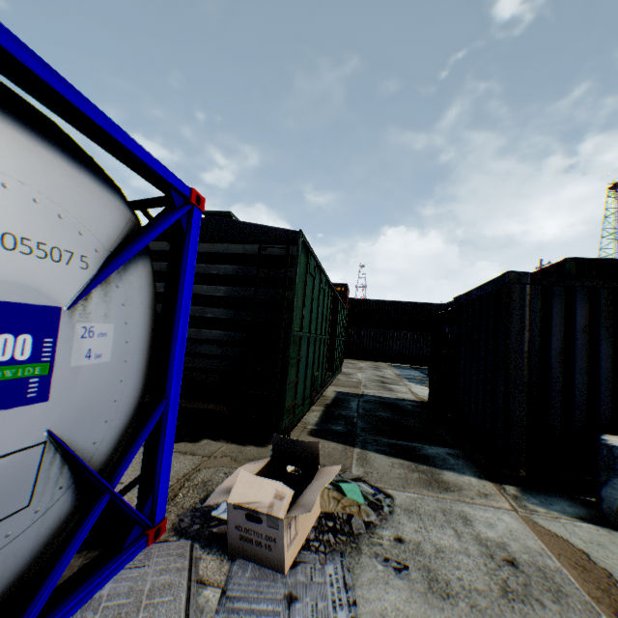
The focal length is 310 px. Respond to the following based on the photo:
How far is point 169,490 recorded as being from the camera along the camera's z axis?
3379 millimetres

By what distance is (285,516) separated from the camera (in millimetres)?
2289

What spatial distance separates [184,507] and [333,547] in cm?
151

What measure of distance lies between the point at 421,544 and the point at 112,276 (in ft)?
11.2

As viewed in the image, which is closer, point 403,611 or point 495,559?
point 403,611

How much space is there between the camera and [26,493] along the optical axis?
62.2 inches

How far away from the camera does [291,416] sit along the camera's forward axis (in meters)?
5.41

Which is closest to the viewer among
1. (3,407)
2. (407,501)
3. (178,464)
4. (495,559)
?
(3,407)

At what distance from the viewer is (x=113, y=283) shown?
2068mm

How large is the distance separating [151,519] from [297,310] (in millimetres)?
3521

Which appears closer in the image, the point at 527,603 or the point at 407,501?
the point at 527,603

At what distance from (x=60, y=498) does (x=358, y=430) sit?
17.3 ft

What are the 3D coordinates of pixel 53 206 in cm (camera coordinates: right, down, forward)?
(-138, -55, 167)

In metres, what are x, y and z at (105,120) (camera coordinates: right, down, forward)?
(-1.22, -1.13, 1.85)

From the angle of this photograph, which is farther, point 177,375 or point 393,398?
point 393,398

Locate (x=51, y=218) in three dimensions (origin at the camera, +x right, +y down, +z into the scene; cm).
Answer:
(-137, -48, 164)

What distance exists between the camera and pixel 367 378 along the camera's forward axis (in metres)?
15.4

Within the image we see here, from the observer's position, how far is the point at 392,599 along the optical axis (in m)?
2.19

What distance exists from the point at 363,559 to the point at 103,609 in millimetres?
1857

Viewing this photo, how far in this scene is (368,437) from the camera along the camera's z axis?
19.1 feet

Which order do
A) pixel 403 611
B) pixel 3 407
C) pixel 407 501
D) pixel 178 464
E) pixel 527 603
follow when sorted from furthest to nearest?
1. pixel 178 464
2. pixel 407 501
3. pixel 527 603
4. pixel 403 611
5. pixel 3 407

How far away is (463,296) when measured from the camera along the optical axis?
262 inches

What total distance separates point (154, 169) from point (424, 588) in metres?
3.71
